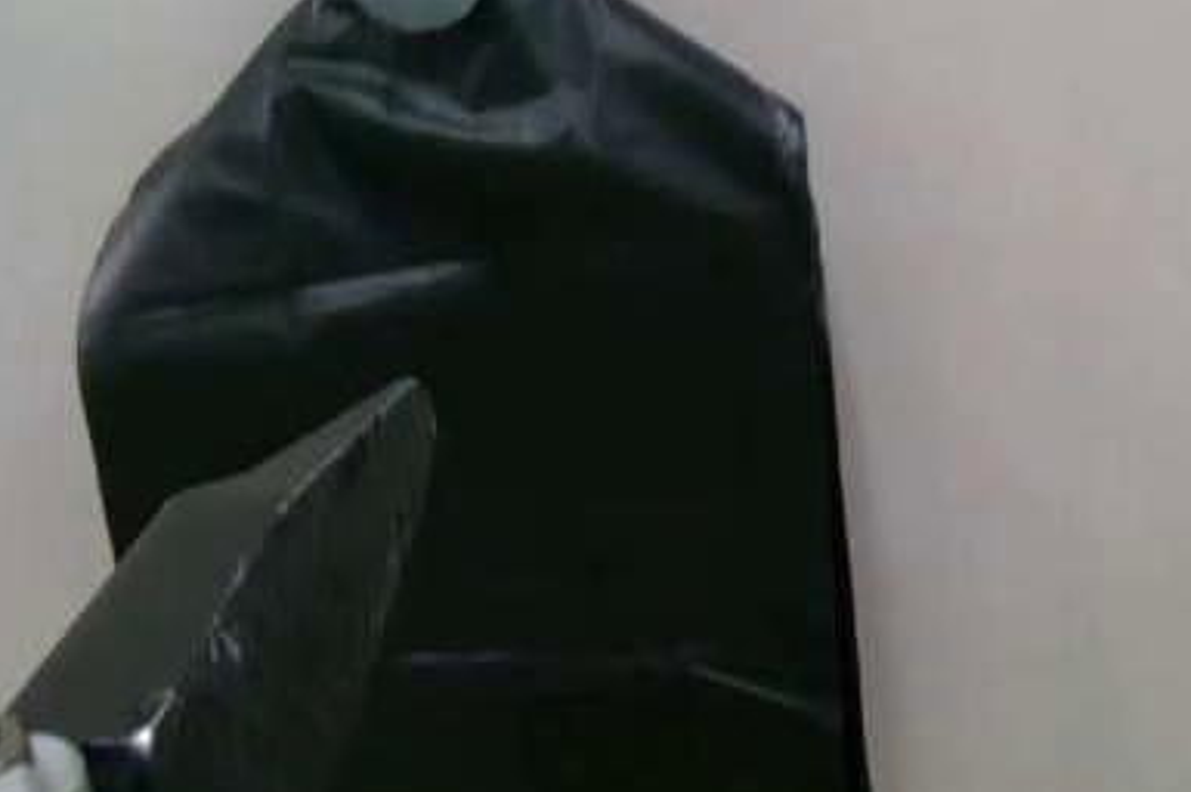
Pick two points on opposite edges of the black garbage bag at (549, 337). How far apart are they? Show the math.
True span ≈ 30.1 cm
Opposite edges: (81, 381), (820, 312)
Span in the image = √((820 - 81)² + (381 - 312)²) = 742 px
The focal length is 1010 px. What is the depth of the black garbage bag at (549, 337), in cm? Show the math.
Depth = focal length × true span / span in the image = 1010 × 30.1 / 742 = 41.0 cm
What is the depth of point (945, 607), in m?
0.525
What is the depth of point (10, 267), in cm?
51.2
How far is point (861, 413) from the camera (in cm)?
50.5
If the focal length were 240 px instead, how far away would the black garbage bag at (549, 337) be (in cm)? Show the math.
Depth = focal length × true span / span in the image = 240 × 30.1 / 742 = 9.7 cm
